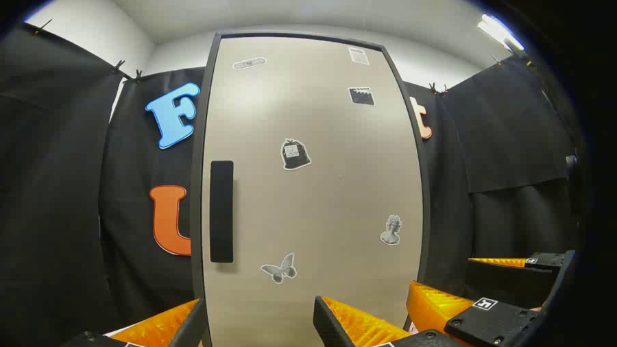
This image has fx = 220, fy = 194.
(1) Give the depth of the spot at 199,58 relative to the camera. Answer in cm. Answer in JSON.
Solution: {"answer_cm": 98.3}
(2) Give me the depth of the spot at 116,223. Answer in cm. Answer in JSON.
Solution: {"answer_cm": 58.5}
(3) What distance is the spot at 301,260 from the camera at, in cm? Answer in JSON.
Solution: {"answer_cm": 28.9}
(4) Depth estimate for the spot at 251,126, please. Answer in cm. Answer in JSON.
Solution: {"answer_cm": 32.1}
